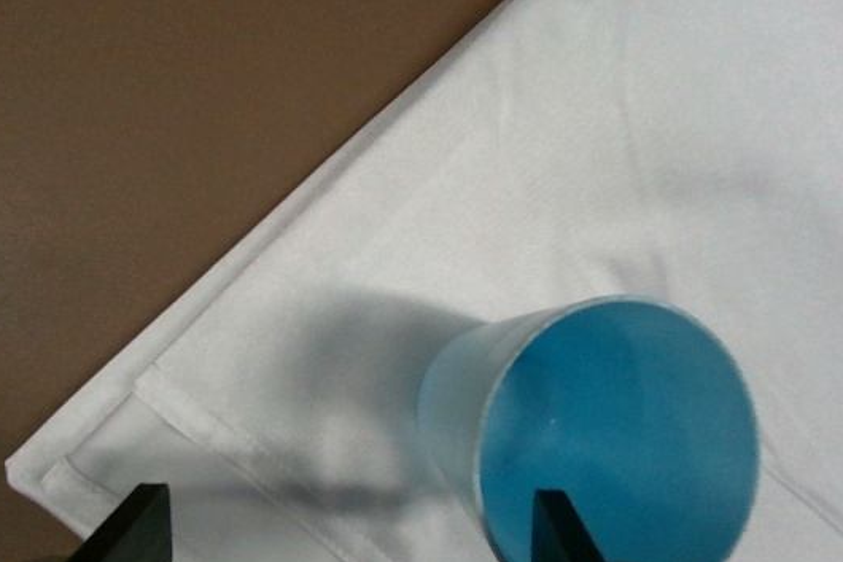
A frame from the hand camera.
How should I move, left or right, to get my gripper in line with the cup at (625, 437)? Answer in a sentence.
To center on the cup at (625, 437), the arm must translate right.
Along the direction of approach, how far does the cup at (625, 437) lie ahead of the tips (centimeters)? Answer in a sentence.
Ignoring sideways offset, the cup at (625, 437) is ahead of the fingertips along the approach axis by 2.4 centimeters.
